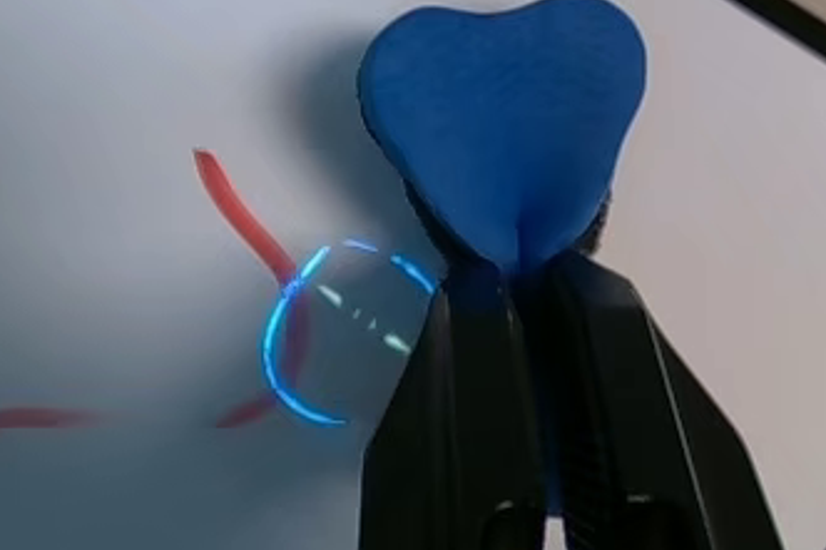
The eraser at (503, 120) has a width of 0.035 metres.
